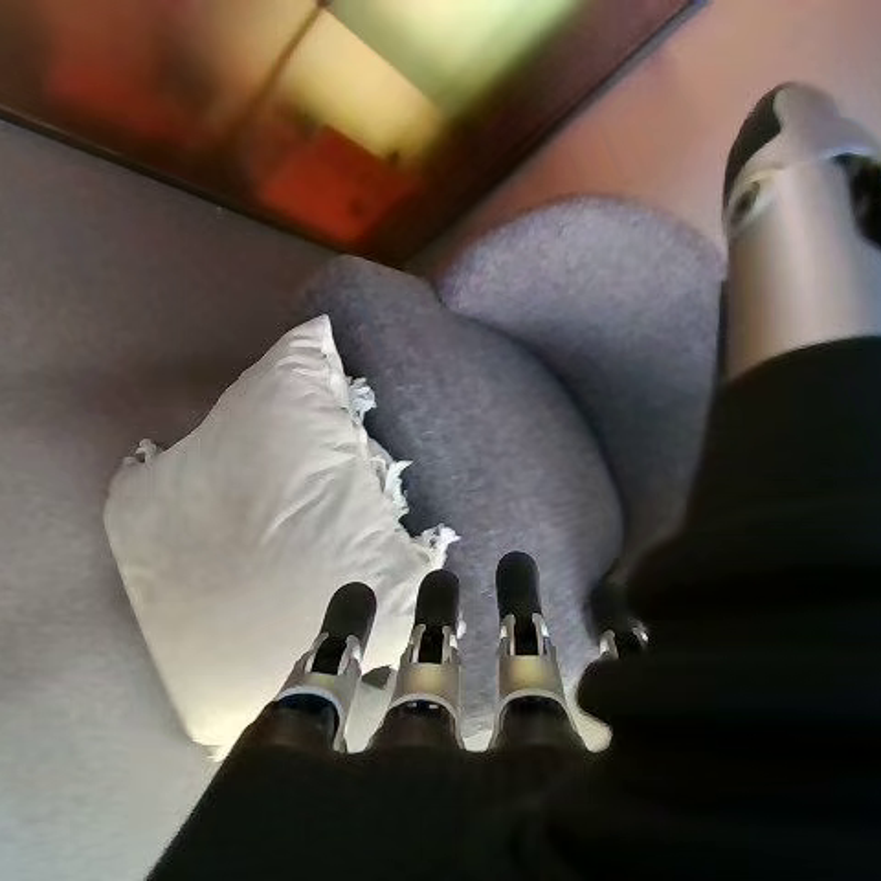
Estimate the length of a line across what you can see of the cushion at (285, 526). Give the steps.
Real size ≈ 33.7 cm
Edge pixels: (135, 609), (393, 468)
Size in pixels = √((393 − 135)² + (609 − 468)²) = 294 px
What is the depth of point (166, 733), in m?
0.665
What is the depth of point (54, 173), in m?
0.896
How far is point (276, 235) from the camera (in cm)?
125.0
